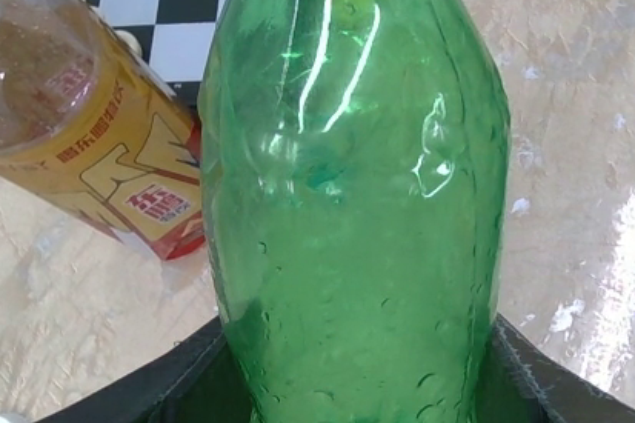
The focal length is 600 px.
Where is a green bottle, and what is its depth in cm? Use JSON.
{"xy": [354, 102], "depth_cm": 8.5}
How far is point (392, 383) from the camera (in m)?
0.098
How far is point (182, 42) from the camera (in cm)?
32.7
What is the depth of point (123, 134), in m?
0.206
